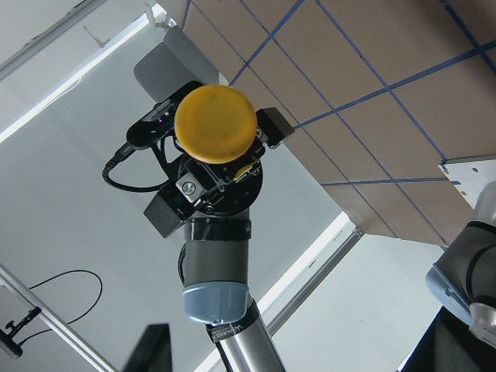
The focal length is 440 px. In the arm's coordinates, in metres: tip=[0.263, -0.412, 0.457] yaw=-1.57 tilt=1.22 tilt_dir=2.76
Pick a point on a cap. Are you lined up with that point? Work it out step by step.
Cap: at (216, 122)
Where the gripper would land if lowered straight down: right of the image
Error right in the image ≈ -0.125 m
Error up in the image ≈ -0.073 m
Image right, in the arm's axes = (cos(yaw), sin(yaw)) = (cos(-1.57), sin(-1.57)) = (0.001, -1.000)
Image up, in the arm's axes = (-sin(yaw), cos(yaw)) = (1.000, 0.001)
Move = error right × image right + error up × image up = -0.125 × (0.001, -1.000) + (-0.073) × (1.000, 0.001) = (-0.073, 0.125) m
Target = tip + move = (0.263, -0.412) + (-0.073, 0.125) = (0.190, -0.287) m
Distance to move = √((-0.073)² + 0.125²) = 0.145 m
Lined up (within 0.02 m)? 0.145 ≥ 0.02, so no
